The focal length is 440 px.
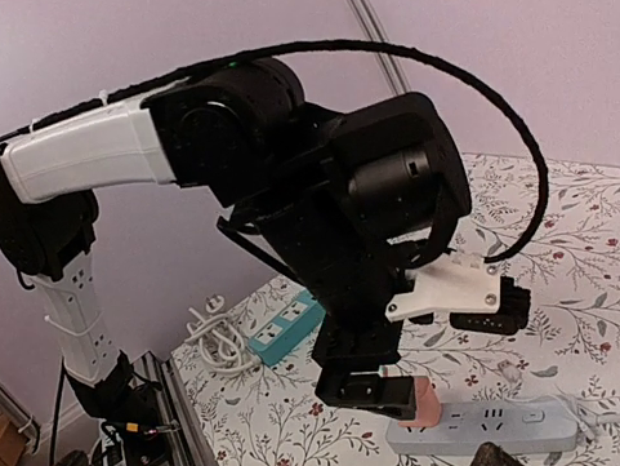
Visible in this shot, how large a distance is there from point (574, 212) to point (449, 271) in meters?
0.389

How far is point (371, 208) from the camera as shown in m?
0.218

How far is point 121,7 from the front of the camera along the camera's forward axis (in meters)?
0.642

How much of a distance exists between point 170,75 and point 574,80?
602 mm

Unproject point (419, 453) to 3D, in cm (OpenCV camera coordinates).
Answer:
(10.4, 20.0, 36.1)

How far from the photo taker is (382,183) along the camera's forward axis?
21.2 cm

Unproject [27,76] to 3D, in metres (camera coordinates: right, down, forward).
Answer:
(-0.461, -0.266, 0.592)

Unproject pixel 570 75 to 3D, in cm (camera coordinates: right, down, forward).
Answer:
(39.9, -24.0, 56.3)

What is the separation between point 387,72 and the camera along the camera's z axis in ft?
2.956

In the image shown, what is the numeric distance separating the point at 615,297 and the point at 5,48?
92.6 centimetres

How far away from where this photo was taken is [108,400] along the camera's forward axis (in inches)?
19.86

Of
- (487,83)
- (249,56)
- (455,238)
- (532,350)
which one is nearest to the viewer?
(249,56)

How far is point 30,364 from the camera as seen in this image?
66.7 cm

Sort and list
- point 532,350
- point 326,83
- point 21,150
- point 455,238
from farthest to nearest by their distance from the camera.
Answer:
point 326,83 → point 455,238 → point 532,350 → point 21,150

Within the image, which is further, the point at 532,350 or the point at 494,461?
the point at 532,350

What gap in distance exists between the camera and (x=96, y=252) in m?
0.705

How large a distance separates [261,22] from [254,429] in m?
0.690

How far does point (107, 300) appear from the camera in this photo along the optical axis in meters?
0.727

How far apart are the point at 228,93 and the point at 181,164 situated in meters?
0.053

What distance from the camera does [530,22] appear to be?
0.567m

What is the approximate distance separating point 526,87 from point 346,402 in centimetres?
61.3

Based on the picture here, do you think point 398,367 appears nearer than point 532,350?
No

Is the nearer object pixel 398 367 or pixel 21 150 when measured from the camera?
pixel 21 150
